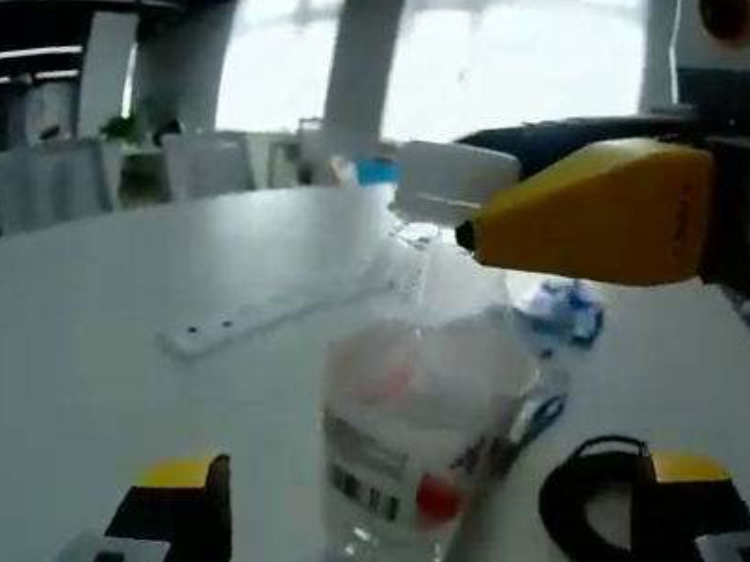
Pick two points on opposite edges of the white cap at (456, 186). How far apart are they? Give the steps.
Physical size ≈ 2.1 cm
Edge pixels: (453, 226), (460, 143)
Size in the image = √((460 - 453)² + (226 - 143)²) = 83 px
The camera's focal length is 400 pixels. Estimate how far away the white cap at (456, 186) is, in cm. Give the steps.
Depth = focal length × physical size / size in the image = 400 × 2.1 / 83 = 10.1 cm
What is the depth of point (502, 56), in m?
2.217
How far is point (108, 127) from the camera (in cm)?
222.8
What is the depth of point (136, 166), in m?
3.404
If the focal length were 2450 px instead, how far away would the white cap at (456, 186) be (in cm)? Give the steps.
Depth = focal length × physical size / size in the image = 2450 × 2.1 / 83 = 62.0 cm
